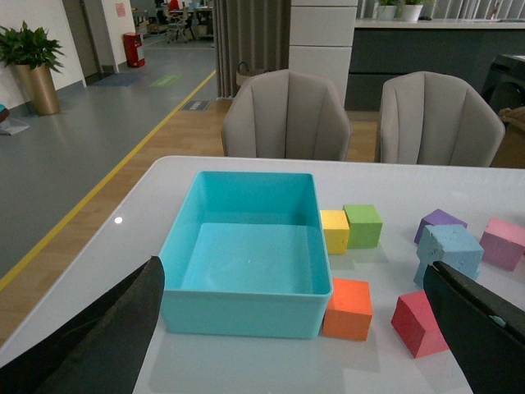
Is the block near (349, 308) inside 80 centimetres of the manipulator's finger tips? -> yes
